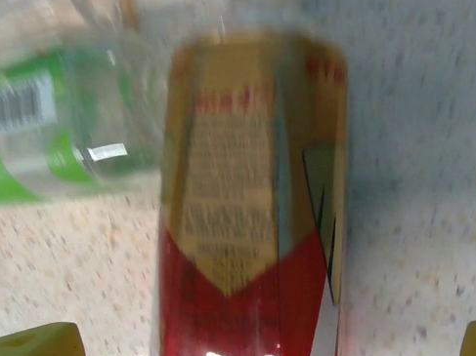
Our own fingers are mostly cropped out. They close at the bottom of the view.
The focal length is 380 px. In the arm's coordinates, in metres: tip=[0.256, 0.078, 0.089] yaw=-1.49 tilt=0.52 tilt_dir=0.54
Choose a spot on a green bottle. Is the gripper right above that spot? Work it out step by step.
Green bottle: pixel (10, 127)
Where the gripper would land: (283, 321)
Error right in the picture ≈ -0.102 m
Error up in the picture ≈ 0.062 m
Picture right, in the arm's axes = (cos(yaw), sin(yaw)) = (cos(-1.49), sin(-1.49)) = (0.081, -0.997)
Picture up, in the arm's axes = (-sin(yaw), cos(yaw)) = (0.997, 0.081)
Move = error right × picture right + error up × picture up = -0.102 × (0.081, -0.997) + 0.062 × (0.997, 0.081) = (0.054, 0.107) m
Goal = tip + move = (0.256, 0.078) + (0.054, 0.107) = (0.310, 0.185) m
Distance to move = √(0.054² + 0.107²) = 0.120 m
Lined up (within 0.02 m)? 0.120 ≥ 0.02, so no
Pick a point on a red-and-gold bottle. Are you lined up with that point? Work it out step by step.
Red-and-gold bottle: pixel (249, 235)
Where the gripper would land: (283, 321)
Error right in the picture ≈ -0.009 m
Error up in the picture ≈ 0.024 m
Picture right, in the arm's axes = (cos(yaw), sin(yaw)) = (cos(-1.49), sin(-1.49)) = (0.081, -0.997)
Picture up, in the arm's axes = (-sin(yaw), cos(yaw)) = (0.997, 0.081)
Move = error right × picture right + error up × picture up = -0.009 × (0.081, -0.997) + 0.024 × (0.997, 0.081) = (0.023, 0.011) m
Goal = tip + move = (0.256, 0.078) + (0.023, 0.011) = (0.279, 0.089) m
Distance to move = √(0.023² + 0.011²) = 0.025 m
Lined up (within 0.02 m)? 0.025 ≥ 0.02, so no
